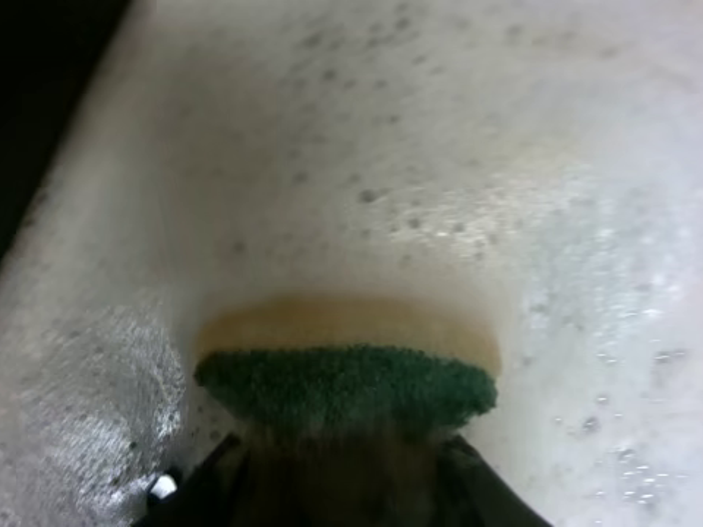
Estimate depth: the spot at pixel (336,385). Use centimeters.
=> 8.4 cm
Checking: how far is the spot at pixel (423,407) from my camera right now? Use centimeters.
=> 8.5 cm
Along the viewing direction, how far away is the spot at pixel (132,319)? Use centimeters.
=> 8.8 cm
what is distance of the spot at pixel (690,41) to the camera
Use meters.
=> 0.089 m
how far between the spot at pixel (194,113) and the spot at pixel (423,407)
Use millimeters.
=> 67 mm
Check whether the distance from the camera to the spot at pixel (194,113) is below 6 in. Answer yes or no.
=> Yes
